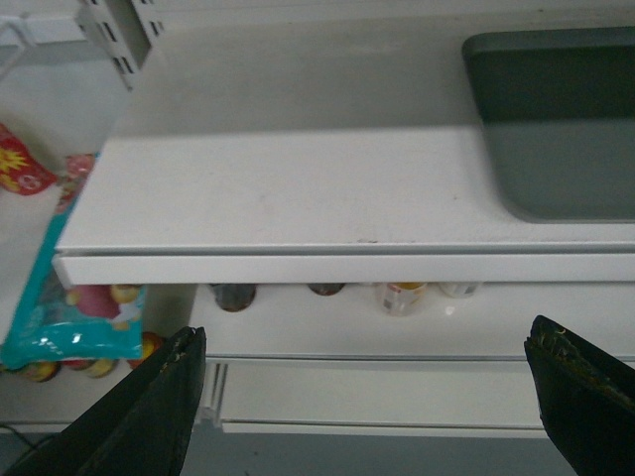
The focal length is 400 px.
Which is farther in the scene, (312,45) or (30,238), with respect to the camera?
(30,238)

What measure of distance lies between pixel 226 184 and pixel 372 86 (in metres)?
0.189

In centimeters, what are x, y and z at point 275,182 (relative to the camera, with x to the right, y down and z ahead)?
(-4.5, -5.7, 35.1)

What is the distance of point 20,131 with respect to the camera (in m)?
0.639

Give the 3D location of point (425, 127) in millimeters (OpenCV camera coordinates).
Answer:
(92, -114, 378)

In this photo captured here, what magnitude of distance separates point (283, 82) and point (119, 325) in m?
0.373

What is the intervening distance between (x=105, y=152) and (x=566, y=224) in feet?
1.357

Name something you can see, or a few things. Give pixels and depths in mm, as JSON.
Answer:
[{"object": "shelf lip", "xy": [298, 269], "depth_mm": 310}]

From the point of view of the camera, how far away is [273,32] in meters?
0.490

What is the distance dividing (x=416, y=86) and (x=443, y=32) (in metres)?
0.108

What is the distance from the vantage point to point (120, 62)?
547 millimetres

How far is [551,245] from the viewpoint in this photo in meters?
0.297

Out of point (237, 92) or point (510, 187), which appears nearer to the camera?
point (510, 187)

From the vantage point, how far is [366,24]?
486 mm

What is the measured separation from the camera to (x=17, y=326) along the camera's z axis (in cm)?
53.7

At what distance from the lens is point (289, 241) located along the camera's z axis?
31.4cm

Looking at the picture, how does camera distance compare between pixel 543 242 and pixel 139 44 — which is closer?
pixel 543 242

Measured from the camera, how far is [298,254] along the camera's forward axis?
0.315 meters
